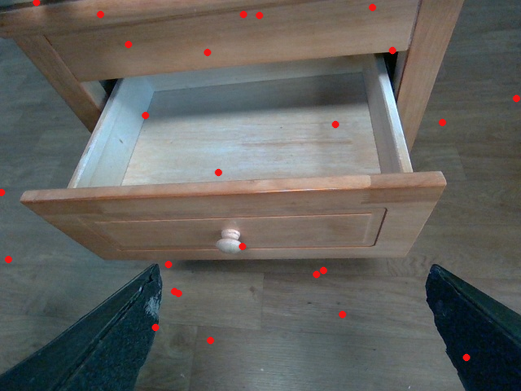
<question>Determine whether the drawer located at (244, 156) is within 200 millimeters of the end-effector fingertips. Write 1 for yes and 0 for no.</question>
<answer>0</answer>
